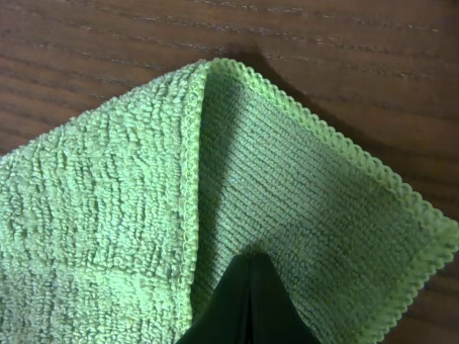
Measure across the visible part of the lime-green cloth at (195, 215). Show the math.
Actual size ≈ 7.7 cm
Edges: (195, 313), (196, 63)
Size in the image = √((196 − 195)² + (313 − 63)²) = 250 px
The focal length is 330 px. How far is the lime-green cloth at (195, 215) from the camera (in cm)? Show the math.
Depth = focal length × actual size ÷ size in the image = 330 × 7.7 ÷ 250 = 10.2 cm
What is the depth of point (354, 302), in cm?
9.4
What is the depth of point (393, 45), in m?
0.094
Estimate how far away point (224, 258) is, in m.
0.101
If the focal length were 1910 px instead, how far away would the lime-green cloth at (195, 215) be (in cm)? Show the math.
Depth = focal length × actual size ÷ size in the image = 1910 × 7.7 ÷ 250 = 58.8 cm
